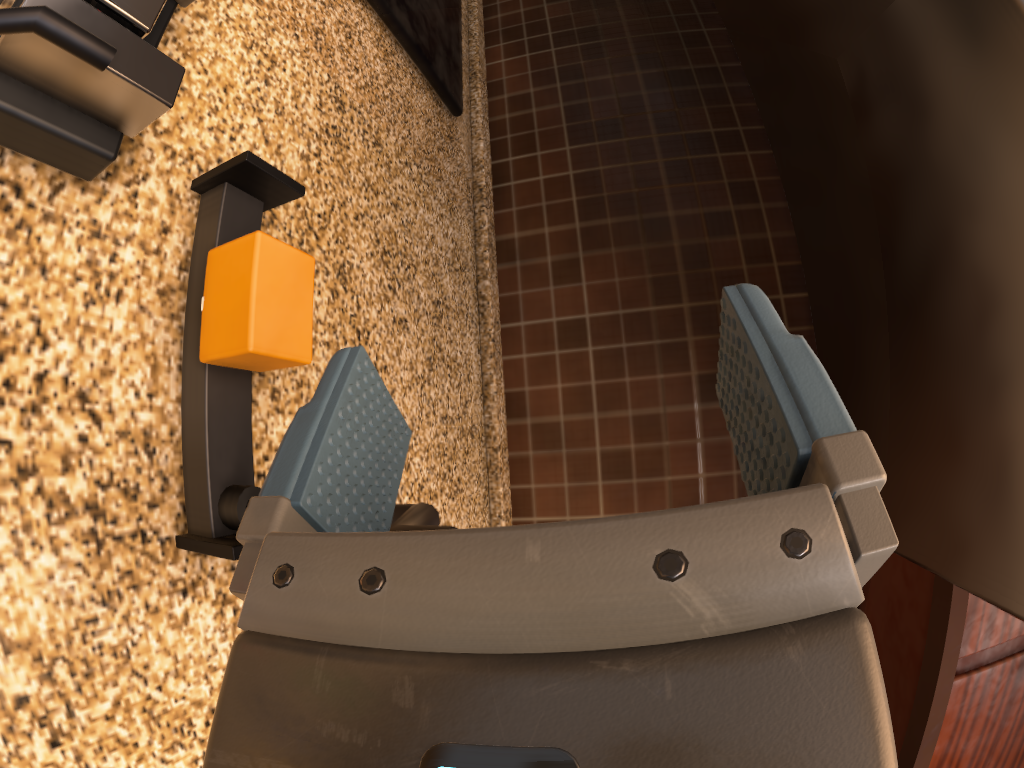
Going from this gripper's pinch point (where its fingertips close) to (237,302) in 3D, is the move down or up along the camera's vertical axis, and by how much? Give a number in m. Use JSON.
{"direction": "up", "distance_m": 0.040}

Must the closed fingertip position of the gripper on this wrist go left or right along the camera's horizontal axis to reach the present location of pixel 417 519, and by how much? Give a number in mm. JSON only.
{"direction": "left", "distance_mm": 45}

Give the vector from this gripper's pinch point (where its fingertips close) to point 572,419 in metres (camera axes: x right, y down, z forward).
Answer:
(0.098, 0.067, 0.715)

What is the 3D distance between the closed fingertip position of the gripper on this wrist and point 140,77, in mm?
226

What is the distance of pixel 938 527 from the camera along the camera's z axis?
12.29 inches

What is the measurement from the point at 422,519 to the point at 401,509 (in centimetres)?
3.7

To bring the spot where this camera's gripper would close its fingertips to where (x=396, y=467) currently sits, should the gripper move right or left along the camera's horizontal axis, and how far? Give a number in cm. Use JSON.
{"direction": "left", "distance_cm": 4.4}

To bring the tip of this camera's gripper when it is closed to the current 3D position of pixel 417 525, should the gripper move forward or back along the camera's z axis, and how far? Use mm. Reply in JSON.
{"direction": "forward", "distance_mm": 23}

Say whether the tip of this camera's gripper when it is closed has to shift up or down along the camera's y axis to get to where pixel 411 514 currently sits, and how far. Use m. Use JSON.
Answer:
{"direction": "down", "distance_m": 0.055}

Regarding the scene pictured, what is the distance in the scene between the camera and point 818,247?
585 mm

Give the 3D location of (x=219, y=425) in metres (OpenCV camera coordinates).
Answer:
(-0.173, 0.025, 0.248)

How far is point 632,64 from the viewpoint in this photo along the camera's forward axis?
872 mm

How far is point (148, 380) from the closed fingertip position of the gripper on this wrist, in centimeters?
24.0

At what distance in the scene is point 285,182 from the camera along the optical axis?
0.274 m

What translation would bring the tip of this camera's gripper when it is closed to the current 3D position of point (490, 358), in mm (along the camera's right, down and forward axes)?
(-45, -37, 652)

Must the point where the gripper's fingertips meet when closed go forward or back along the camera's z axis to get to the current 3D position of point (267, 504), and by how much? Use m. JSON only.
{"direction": "back", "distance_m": 0.041}

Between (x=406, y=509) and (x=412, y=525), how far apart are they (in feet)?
0.202

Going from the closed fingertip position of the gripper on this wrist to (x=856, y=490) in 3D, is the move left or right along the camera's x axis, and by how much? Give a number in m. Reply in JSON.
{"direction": "right", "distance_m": 0.046}

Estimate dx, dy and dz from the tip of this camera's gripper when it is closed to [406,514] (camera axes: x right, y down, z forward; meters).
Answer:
(-0.052, 0.056, 0.052)
